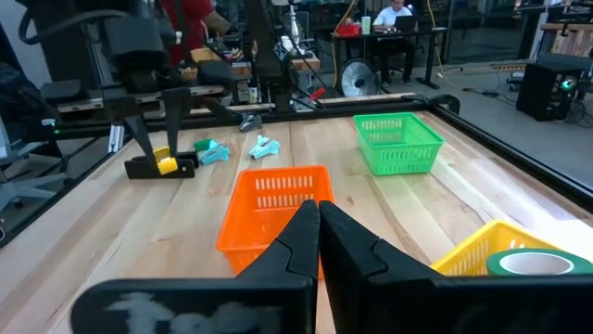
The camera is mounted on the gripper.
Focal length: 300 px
What's the camera's distance to the spot at pixel <388, 53>?
(A) 329.9 cm
(B) 685.9 cm
(C) 76.4 cm
(D) 158.7 cm
=> A
Tell me the distance from the camera to the spot at pixel <49, 304>.
(A) 19.4 cm
(B) 29.2 cm
(C) 44.0 cm
=> B
What's the additional depth of the spot at pixel <446, 76> compared with the spot at pixel <149, 132>?
(A) 188.2 cm
(B) 307.7 cm
=> B
How far does the spot at pixel <115, 47> lie from the point of view of this shot?
(A) 27.8 cm
(B) 15.1 cm
=> A
Give me the depth of the spot at pixel <52, 281>.
(A) 31.8 cm
(B) 19.4 cm
=> A
How far from the camera would you say the spot at pixel <216, 155> is?
(A) 112.4 cm
(B) 79.0 cm
(C) 55.5 cm
(D) 39.0 cm
=> C
